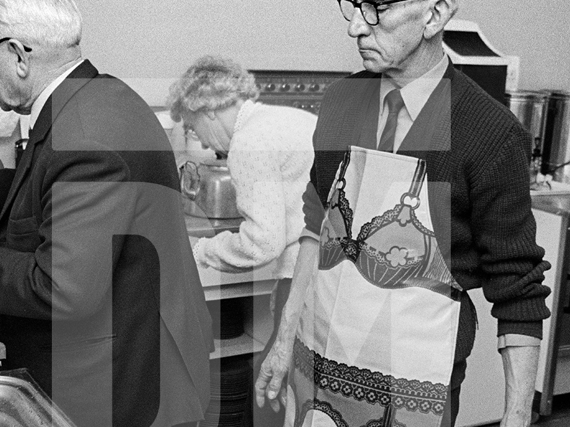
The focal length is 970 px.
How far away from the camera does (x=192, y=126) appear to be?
2.76 meters

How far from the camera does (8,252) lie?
1699 mm

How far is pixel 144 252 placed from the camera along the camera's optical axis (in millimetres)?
1750

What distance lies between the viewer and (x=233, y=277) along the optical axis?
289 cm

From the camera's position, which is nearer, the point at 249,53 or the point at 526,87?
the point at 249,53

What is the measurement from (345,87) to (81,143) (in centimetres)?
55

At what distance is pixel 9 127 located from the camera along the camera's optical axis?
3.04m

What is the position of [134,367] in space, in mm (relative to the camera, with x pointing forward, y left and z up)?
(1791, 280, -288)

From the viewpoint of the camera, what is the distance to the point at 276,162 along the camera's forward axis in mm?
2559

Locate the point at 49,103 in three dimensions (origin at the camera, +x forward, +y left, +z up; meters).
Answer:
(1.73, 0.42, 0.19)

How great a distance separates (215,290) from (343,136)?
1145 millimetres

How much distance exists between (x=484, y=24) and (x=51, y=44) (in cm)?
296

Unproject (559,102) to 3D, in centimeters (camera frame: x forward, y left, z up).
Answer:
(427, -118, 48)

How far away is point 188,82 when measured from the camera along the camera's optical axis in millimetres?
2669

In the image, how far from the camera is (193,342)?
74.0 inches

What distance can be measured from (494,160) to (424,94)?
172 millimetres

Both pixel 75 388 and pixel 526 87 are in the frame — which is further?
pixel 526 87

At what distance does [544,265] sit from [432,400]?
12.3 inches

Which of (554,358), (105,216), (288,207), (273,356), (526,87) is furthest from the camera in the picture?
(526,87)

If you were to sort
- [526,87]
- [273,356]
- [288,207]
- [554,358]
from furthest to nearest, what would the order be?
[526,87]
[554,358]
[288,207]
[273,356]

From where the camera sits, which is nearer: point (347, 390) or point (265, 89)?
point (347, 390)

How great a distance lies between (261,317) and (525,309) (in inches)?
60.1

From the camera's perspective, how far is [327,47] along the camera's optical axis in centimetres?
395
